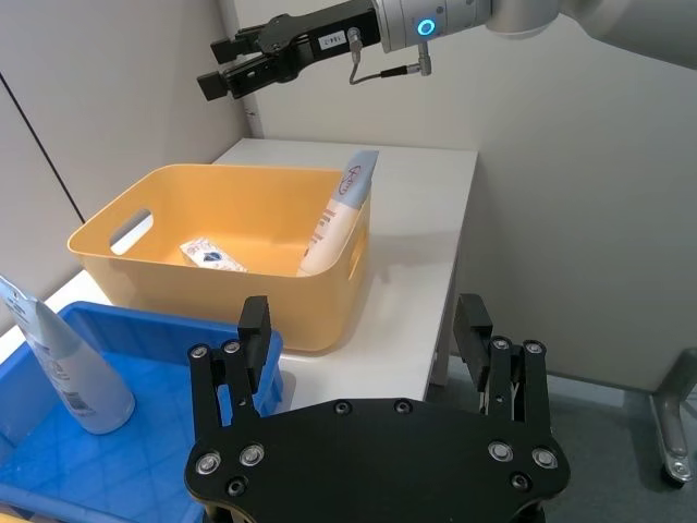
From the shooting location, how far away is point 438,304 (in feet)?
1.65

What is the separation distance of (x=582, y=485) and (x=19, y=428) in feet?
3.52

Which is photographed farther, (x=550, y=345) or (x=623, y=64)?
(x=550, y=345)

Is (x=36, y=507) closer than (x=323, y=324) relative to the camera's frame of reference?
Yes

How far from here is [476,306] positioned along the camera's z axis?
0.17 meters

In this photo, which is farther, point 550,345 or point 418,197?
point 550,345

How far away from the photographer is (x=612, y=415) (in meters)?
1.09

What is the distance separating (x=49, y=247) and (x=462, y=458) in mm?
591

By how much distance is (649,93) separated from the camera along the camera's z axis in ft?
2.21

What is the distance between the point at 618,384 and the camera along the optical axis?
1080mm

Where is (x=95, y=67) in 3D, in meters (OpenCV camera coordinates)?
(-0.327, -0.252, 0.549)

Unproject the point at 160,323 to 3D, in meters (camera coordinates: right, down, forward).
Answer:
(-0.178, 0.058, 0.405)

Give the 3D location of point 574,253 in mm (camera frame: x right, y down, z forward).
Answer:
(472, -18, 886)

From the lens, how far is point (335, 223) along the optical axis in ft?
1.40

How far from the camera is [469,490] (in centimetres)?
9.9

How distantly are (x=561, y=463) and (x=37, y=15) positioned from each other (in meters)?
0.62

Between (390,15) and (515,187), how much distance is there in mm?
590

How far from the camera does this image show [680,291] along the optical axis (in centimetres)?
87.1

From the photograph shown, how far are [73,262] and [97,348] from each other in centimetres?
17.7

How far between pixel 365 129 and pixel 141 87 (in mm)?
404

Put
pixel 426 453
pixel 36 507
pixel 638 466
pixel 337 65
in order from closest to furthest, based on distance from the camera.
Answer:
1. pixel 426 453
2. pixel 36 507
3. pixel 337 65
4. pixel 638 466

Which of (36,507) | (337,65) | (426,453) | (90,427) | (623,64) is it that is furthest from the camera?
(337,65)

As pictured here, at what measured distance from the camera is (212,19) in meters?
0.76
